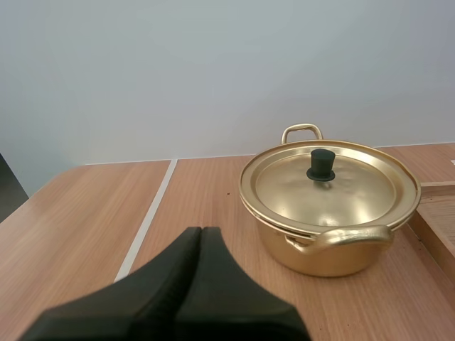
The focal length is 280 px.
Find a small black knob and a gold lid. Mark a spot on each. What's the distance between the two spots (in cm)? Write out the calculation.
Small black knob: at (323, 158), depth ≈ 26.2 cm
Gold lid: at (373, 191), depth ≈ 25.3 cm
Difference in the image plane ≈ 5.4 cm
Depth difference = 26.2 - 25.3 = 0.9 cm
Total distance = sqrt(difference in the image plane^2 + depth difference^2) = sqrt(5.4^2 + 0.9^2) = 5.5 cm
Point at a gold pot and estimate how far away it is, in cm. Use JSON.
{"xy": [328, 200], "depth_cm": 24.7}
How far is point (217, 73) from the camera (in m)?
0.429
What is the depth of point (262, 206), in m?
0.251
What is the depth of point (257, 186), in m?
0.285
